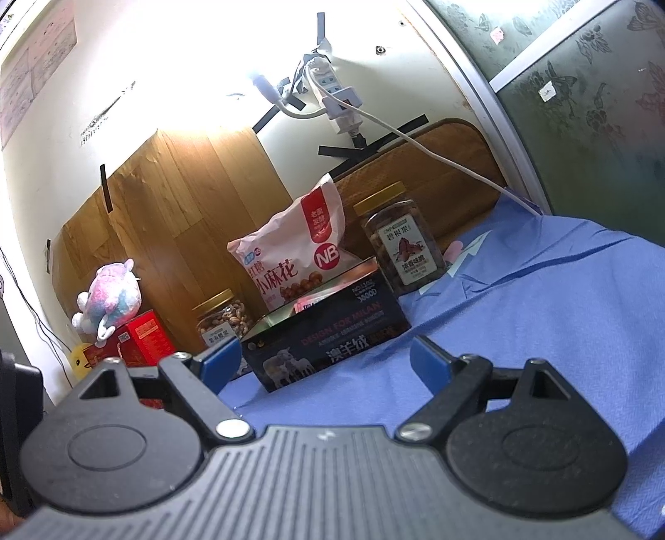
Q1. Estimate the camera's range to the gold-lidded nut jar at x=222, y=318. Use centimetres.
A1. 54.4 cm

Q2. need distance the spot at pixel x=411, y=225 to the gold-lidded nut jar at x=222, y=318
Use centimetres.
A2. 36.5 cm

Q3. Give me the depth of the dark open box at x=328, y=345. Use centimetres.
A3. 35.8 cm

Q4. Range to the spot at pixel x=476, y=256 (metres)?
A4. 0.394 m

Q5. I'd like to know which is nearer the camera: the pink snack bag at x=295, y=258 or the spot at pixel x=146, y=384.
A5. the spot at pixel x=146, y=384

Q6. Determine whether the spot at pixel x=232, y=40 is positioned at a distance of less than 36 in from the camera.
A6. yes

